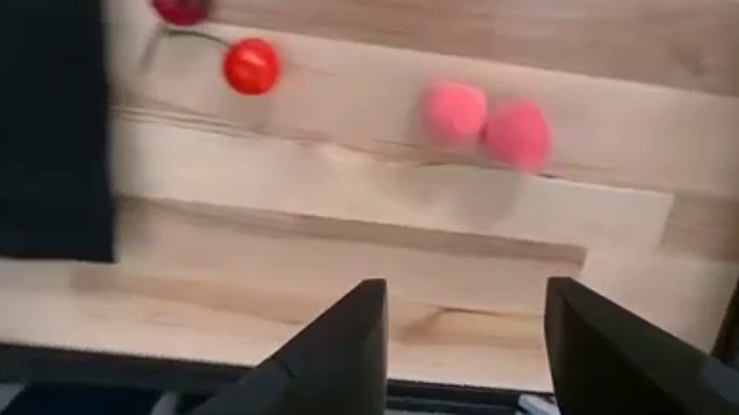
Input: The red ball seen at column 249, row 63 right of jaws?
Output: nope
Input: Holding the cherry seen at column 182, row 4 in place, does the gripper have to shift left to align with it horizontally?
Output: yep
